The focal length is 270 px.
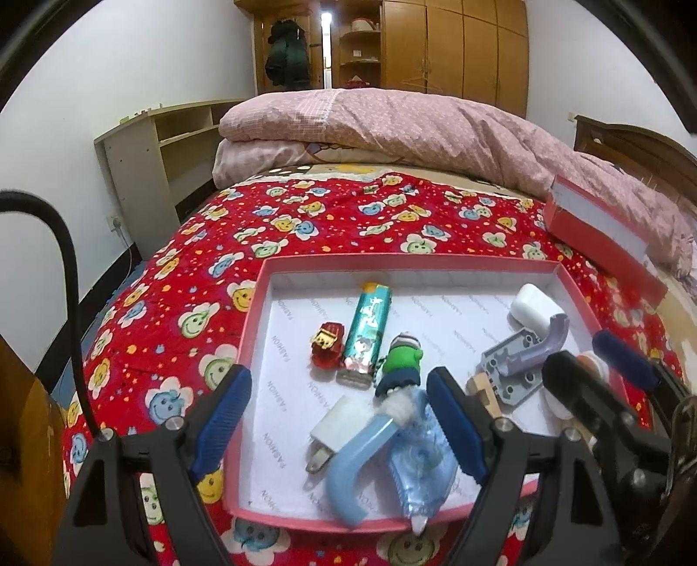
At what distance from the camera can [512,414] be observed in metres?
0.140

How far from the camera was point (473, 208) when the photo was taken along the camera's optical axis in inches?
15.15

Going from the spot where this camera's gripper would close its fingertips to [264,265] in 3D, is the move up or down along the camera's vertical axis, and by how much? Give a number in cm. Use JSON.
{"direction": "up", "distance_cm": 5.8}

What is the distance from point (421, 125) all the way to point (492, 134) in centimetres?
19.2

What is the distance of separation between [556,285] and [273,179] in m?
0.490

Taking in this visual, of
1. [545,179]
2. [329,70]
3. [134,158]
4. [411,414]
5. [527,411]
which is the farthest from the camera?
[329,70]

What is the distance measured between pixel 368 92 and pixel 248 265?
2.311 ft

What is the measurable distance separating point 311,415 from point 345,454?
1.94 inches

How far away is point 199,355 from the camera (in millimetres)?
172

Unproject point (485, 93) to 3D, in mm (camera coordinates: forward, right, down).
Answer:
(1815, 1520, -2094)

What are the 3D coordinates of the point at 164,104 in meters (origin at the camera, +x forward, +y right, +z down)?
(1.087, -1.094, -1.225)

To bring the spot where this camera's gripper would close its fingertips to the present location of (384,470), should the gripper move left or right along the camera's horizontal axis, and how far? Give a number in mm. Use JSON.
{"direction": "right", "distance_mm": 27}

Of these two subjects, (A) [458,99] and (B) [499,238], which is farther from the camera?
(A) [458,99]

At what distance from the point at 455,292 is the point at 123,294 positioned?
1.223 feet

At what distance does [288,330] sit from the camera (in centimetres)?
19.0

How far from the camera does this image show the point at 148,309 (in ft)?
0.677

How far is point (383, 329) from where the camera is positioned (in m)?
0.180

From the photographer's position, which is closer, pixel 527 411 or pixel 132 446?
pixel 132 446

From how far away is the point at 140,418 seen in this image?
13.6 centimetres

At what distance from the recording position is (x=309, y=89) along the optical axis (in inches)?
87.45

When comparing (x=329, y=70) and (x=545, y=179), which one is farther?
(x=329, y=70)

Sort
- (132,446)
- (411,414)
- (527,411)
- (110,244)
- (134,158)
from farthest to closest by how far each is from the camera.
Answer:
1. (110,244)
2. (134,158)
3. (527,411)
4. (411,414)
5. (132,446)

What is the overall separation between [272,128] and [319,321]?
1.959ft

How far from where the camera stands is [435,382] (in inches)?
3.99

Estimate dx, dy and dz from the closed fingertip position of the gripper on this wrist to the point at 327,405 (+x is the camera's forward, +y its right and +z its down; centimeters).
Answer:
(2.3, -0.6, 3.1)

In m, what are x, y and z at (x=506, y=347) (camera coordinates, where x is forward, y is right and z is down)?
(0.167, 0.125, 0.037)

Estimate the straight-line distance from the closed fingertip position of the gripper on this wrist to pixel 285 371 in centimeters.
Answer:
5.3
